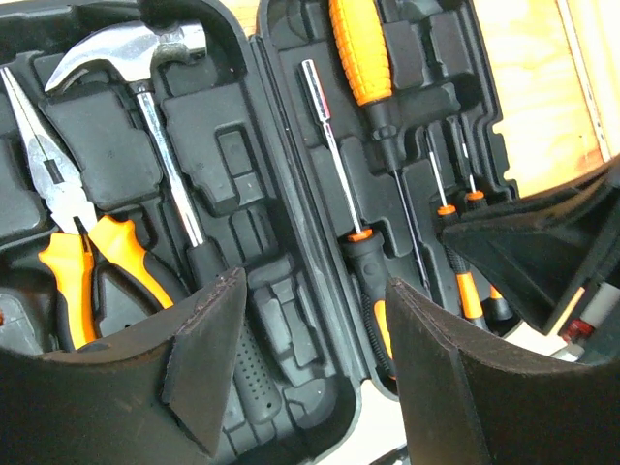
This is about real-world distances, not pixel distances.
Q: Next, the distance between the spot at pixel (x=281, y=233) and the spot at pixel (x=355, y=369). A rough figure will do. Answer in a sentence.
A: The distance is about 89mm.
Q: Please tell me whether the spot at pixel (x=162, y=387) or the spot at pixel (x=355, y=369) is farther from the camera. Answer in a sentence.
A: It's the spot at pixel (x=355, y=369).
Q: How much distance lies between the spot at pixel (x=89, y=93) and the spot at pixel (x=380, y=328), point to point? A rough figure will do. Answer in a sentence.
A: My estimate is 189mm.
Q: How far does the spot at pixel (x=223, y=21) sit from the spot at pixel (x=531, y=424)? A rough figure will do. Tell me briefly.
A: Somewhere around 193mm.
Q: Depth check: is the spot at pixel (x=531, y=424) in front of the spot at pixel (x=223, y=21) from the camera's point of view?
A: Yes
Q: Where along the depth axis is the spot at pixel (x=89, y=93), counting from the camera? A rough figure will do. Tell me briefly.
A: About 163mm.
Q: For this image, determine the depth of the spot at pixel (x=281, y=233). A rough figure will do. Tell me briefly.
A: Roughly 212mm from the viewpoint.
